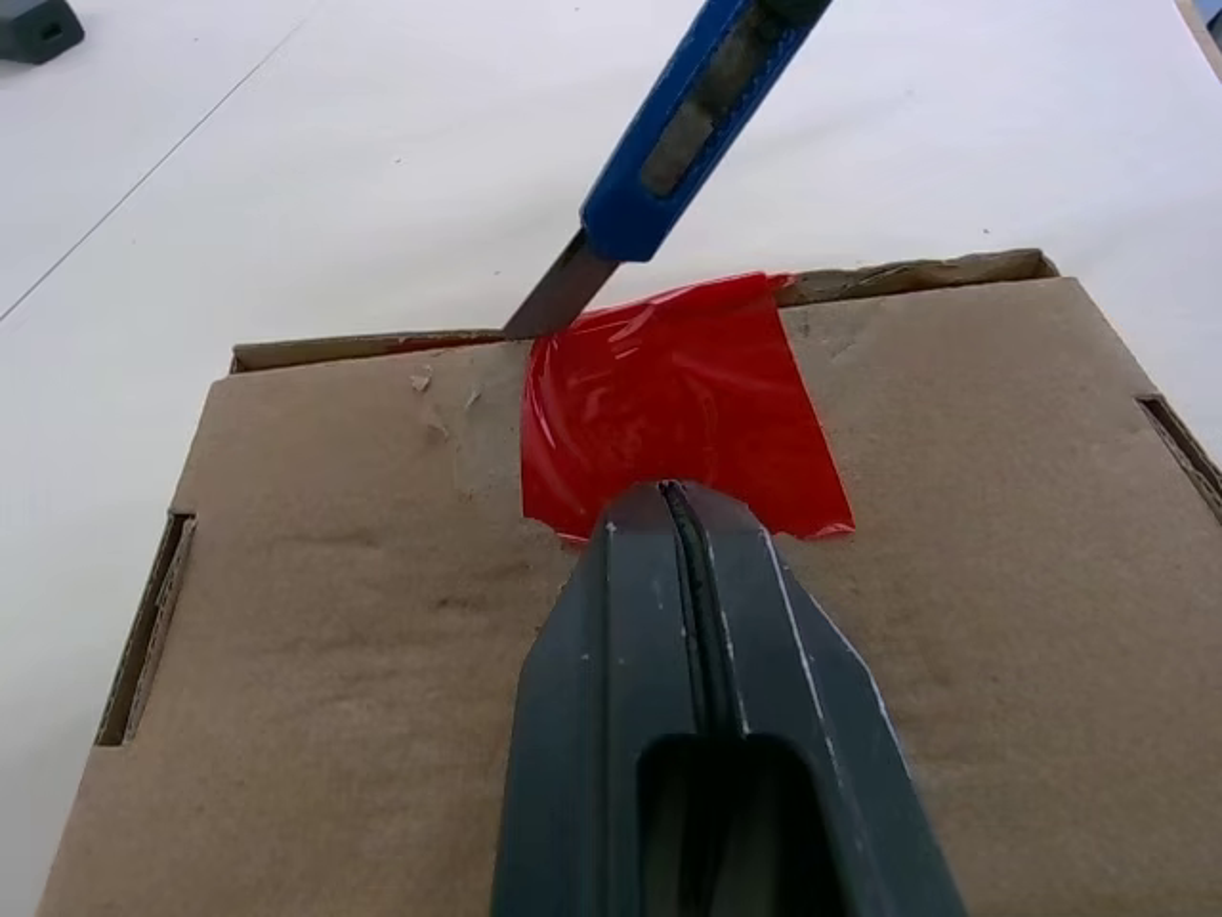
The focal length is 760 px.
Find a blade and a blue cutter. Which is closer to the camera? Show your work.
Blade: pixel (579, 272), depth ~ 11.8 cm
Blue cutter: pixel (739, 42), depth ~ 9.1 cm
Depths: 9.1 < 11.8
Answer: blue cutter
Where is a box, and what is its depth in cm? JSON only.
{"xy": [298, 755], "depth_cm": 8.7}
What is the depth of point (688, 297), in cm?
12.9
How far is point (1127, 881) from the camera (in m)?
0.07
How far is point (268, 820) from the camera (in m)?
0.08
